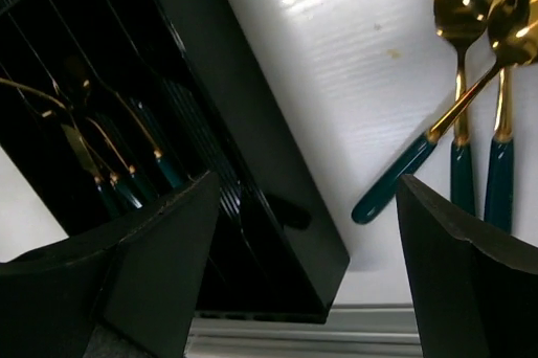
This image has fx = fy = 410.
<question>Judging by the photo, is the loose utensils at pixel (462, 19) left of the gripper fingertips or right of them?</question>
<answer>Right</answer>
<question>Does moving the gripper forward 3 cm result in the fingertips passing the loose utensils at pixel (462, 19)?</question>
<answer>No</answer>
